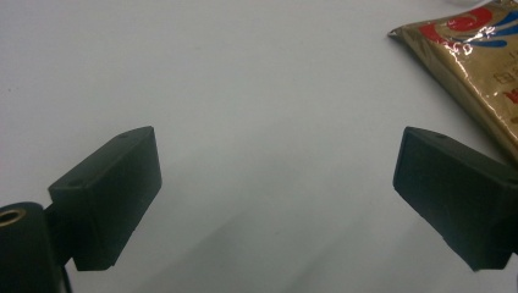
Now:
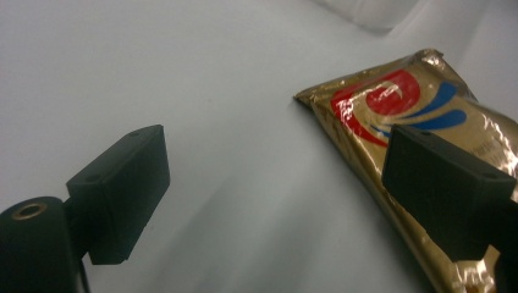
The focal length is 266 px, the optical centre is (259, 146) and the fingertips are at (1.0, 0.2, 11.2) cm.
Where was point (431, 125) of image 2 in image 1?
[507, 31]
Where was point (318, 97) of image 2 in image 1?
[408, 27]
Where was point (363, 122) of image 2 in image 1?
[444, 35]
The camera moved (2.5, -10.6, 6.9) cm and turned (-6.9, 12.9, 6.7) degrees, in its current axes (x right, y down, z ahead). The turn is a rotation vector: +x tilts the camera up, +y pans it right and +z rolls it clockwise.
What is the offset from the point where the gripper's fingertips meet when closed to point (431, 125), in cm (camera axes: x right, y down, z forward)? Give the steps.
Match in image 1: (507, 31)
Lens distortion: small
Corrected for the turn = (507, 31) rotated by (6.9, -12.9, -6.7) degrees = (410, -10)
Parallax in y = -10 − 125 = -135 px
Pixels from centre = -10 − 146 = -156 px
Depth = (focal length × move down − pixels from centre × move ahead) ÷ parallax = (266 × (-10.6) − (-156) × 6.9) ÷ (-135) = (-2819.6 − (-1076.4)) ÷ (-135) = -1743.2 ÷ (-135) = 12.9 cm
Right of the camera ≈ 8.5 cm
Down from the camera ≈ -1.1 cm
Offset = (right, down, depth) − fingertips = (8.5, -1.1, 12.9) − (1.0, 0.2, 11.2) = (7.5, -1.3, 1.7) cm
Would closing now pinch that exact spot? no
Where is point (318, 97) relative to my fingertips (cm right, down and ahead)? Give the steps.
Match in image 1: (408, 27)
Lens distortion: small
Corrected for the turn = (408, 27) rotated by (6.9, -12.9, -6.7) degrees = (328, -14)
Parallax in y = -14 − 97 = -111 px
Pixels from centre = -14 − 146 = -160 px
Depth = (focal length × move down − pixels from centre × move ahead) ÷ parallax = (266 × (-10.6) − (-160) × 6.9) ÷ (-111) = (-2819.6 − (-1104)) ÷ (-111) = -1715.6 ÷ (-111) = 15.5 cm
Right of the camera = (x − centre x) × depth ÷ focal length = (318 − 259) × 15.5 ÷ 266 = 3.4 cm
Down from the camera = (y − centre y) × depth ÷ focal length = (97 − 146) × 15.5 ÷ 266 = -2.9 cm
Offset = (right, down, depth) − fingertips = (3.4, -2.9, 15.5) − (1.0, 0.2, 11.2) = (2.4, -3.1, 4.3) cm
Would closing now pinch that exact spot? no
